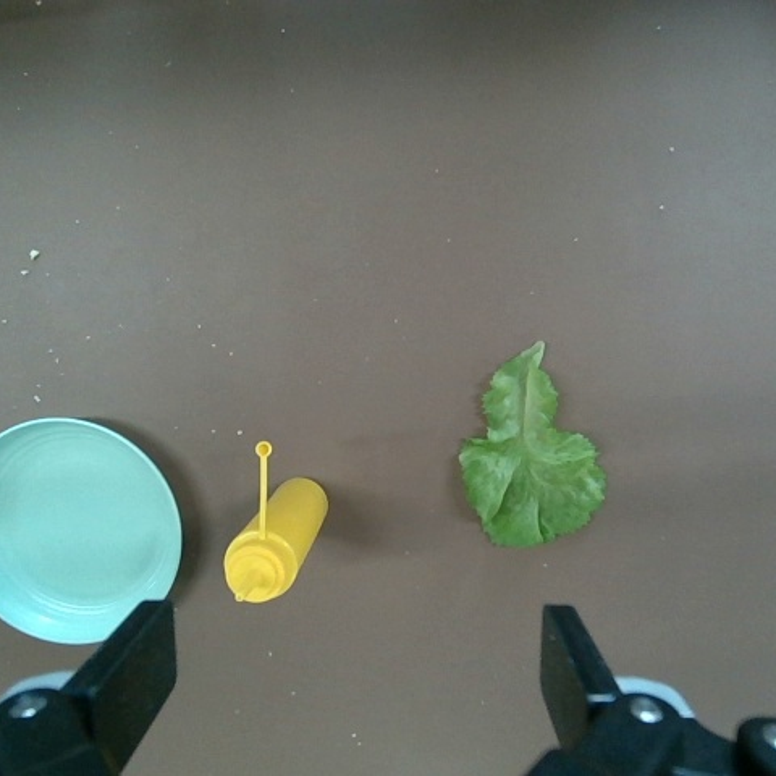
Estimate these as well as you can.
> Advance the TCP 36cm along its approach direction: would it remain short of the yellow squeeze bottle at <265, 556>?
No
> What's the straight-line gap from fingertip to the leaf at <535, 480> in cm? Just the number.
38.0
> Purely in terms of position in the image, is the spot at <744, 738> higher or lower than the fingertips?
Lower
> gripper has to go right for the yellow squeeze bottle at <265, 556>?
No
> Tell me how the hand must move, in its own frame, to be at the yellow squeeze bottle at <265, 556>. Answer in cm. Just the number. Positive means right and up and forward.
[-7.4, -7.0, 22.0]
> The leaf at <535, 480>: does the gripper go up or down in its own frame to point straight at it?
down
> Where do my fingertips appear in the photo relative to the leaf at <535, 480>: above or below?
Below
